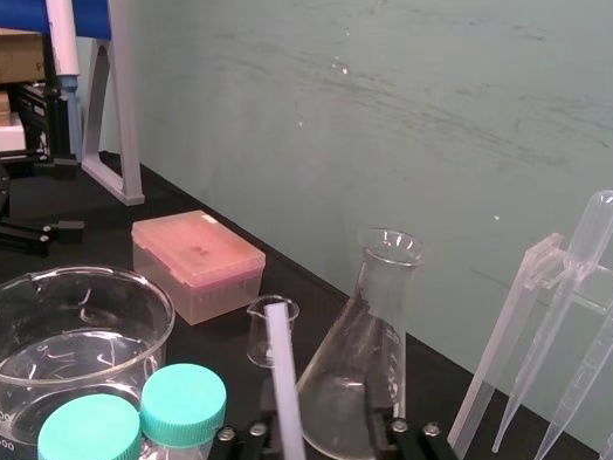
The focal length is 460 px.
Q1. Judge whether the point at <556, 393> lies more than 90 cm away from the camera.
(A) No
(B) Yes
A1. A

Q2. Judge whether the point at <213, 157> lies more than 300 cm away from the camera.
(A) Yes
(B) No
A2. B

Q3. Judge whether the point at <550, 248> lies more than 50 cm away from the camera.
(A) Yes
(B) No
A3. B

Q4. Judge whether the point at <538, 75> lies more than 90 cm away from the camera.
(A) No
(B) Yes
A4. A

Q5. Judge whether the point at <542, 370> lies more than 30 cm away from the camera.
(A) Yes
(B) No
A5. A

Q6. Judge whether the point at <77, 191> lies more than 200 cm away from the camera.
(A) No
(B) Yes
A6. A

